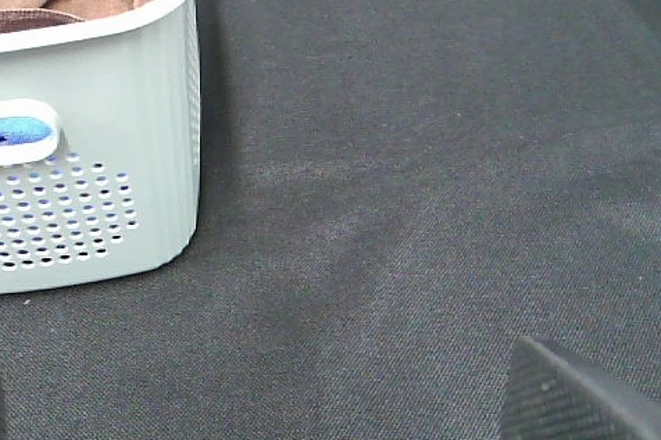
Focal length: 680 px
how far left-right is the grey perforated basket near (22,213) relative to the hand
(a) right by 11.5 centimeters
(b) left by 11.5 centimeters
(b) left by 11.5 centimeters

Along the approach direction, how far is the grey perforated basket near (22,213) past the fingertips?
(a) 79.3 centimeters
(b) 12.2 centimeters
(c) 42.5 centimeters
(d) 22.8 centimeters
(d) 22.8 centimeters

